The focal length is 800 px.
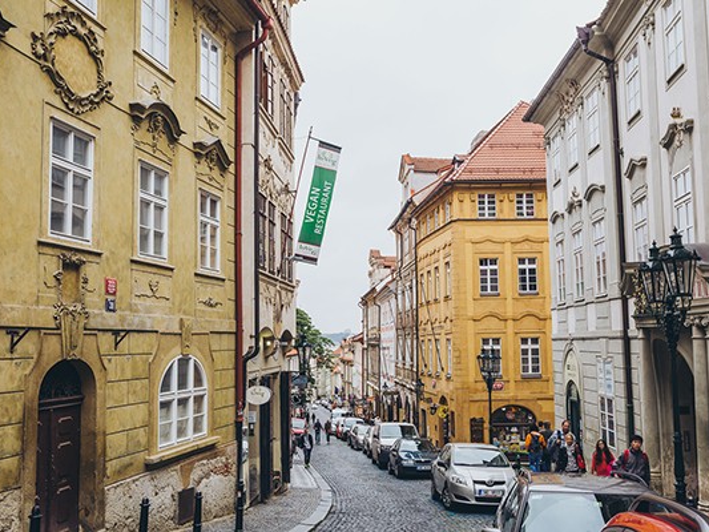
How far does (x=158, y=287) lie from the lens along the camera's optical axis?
1331 centimetres

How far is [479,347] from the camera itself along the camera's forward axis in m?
39.1

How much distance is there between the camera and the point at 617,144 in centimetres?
1927

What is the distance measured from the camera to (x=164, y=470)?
13.3 metres

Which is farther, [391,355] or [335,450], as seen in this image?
[391,355]

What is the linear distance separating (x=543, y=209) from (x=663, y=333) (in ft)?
77.4

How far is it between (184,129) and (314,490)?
39.4 ft

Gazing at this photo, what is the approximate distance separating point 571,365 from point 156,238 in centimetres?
1474

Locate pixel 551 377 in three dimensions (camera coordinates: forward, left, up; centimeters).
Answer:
(3865, -954, -538)

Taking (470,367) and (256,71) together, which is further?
(470,367)

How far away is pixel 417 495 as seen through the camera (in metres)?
21.2

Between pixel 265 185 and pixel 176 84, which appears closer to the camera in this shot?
pixel 176 84

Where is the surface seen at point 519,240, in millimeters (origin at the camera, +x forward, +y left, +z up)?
(39426, -8144, 1280)

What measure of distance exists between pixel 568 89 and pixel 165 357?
50.5 ft

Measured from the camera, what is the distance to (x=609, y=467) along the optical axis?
51.2 ft

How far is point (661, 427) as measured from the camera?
17246 millimetres

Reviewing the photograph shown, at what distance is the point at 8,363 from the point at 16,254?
4.18 ft

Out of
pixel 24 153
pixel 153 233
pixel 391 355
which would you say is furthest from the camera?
pixel 391 355

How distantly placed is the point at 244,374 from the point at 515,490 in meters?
9.14

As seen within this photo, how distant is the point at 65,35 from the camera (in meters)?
10.6

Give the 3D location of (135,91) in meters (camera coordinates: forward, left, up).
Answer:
(12.62, 3.44, 2.74)

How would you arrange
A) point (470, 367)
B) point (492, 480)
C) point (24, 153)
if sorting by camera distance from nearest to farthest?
point (24, 153) → point (492, 480) → point (470, 367)

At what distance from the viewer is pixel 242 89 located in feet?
57.2
